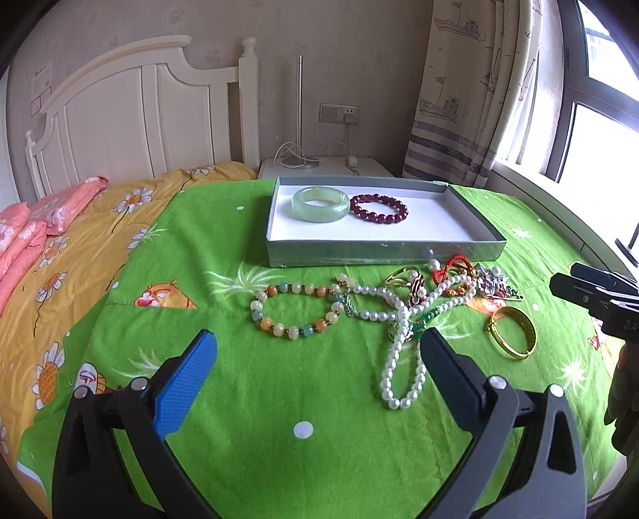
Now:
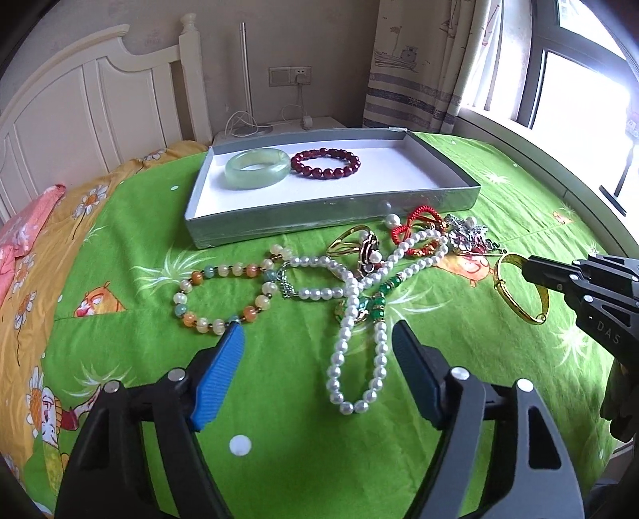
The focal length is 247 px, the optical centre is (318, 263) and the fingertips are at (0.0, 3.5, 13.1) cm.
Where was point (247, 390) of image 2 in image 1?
[314, 386]
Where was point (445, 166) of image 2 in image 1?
[478, 221]
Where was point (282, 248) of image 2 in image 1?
[347, 277]
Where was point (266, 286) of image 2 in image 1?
[336, 305]
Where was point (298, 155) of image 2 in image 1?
[355, 197]
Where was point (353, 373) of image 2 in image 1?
[399, 378]
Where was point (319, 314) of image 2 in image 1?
[375, 332]
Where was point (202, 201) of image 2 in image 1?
[274, 225]
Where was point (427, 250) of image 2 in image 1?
[459, 291]
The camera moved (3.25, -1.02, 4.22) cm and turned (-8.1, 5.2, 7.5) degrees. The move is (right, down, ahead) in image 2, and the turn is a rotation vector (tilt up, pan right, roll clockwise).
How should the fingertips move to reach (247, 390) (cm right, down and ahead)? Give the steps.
Match in image 1: (314, 386)
Lens distortion: too large to triangulate
Depth ≈ 12.2 cm
Right of the camera ≈ -4.0 cm
Down from the camera ≈ 7.2 cm
Offset = (right, down, depth) - fingertips = (-4.0, 7.2, 12.2) - (0.0, 3.5, 13.1) = (-4.0, 3.7, -0.9) cm
Between the fingers? no
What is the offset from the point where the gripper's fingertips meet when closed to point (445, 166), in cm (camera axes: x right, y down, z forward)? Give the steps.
Match in image 1: (478, 221)
Lens distortion: too large to triangulate
Depth ≈ 27.0 cm
Right of the camera ≈ 16.3 cm
Down from the camera ≈ -12.4 cm
Offset = (right, down, depth) - fingertips = (16.3, -12.4, 27.0) - (0.0, 3.5, 13.1) = (16.3, -15.9, 13.9) cm
Between the fingers? no
